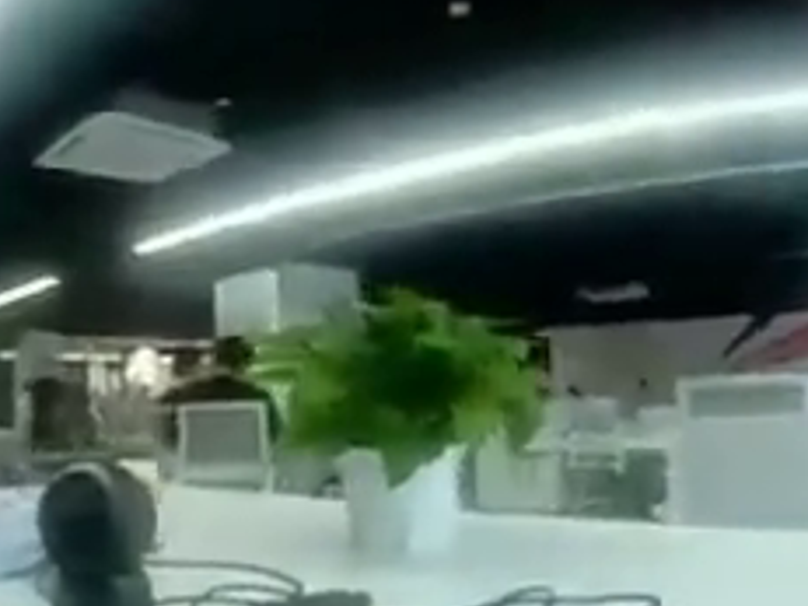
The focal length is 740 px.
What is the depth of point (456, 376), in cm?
81.0
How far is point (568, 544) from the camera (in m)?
0.93
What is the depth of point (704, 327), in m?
4.83
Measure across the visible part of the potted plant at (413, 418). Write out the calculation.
Physical size ≈ 30.0 cm
Endpoints: (370, 302), (454, 524)
Apparent size = sqrt((454 - 370)^2 + (524 - 302)^2) = 237 px
